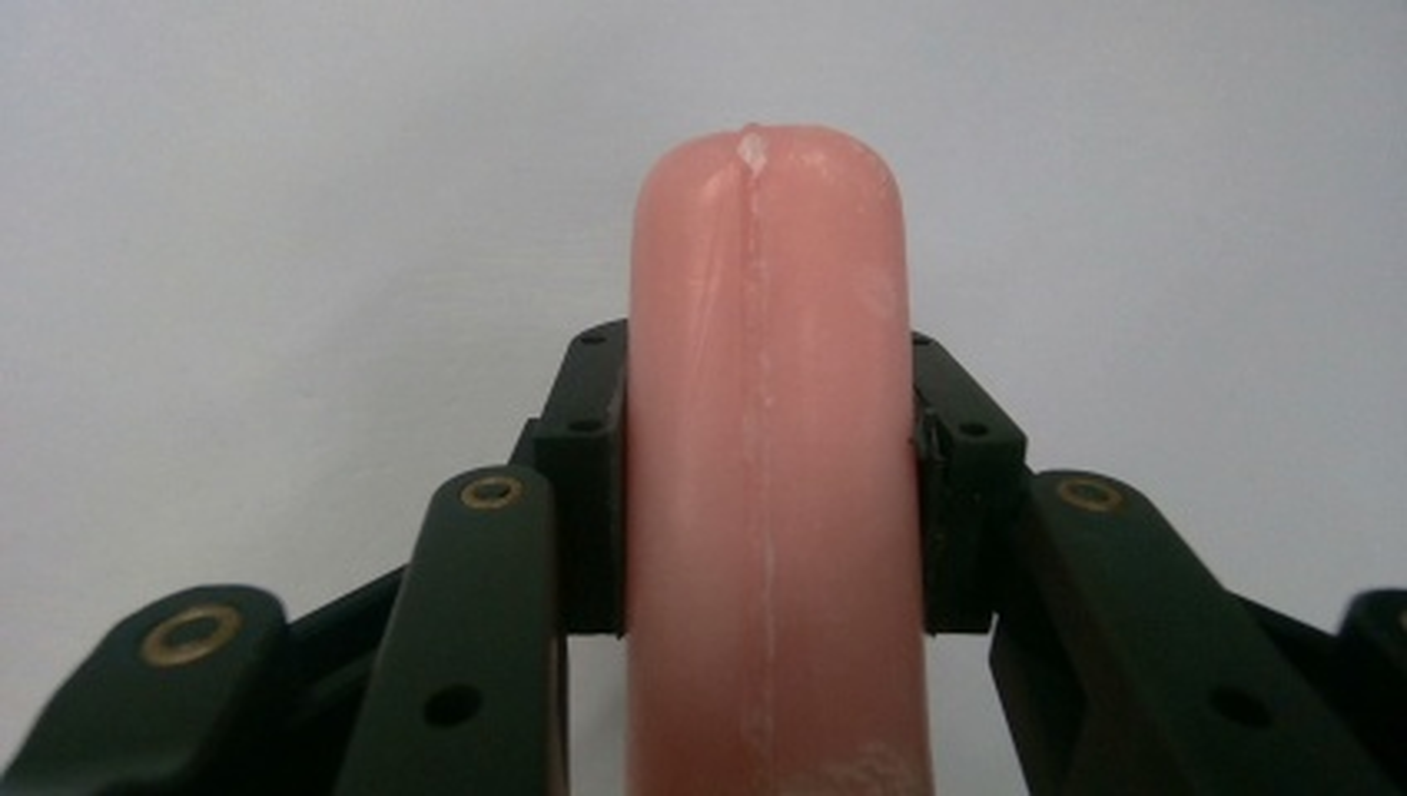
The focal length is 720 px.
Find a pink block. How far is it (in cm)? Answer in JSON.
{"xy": [774, 601], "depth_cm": 7.6}
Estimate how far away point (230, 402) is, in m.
0.150
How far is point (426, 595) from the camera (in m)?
0.062
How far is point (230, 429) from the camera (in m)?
0.149
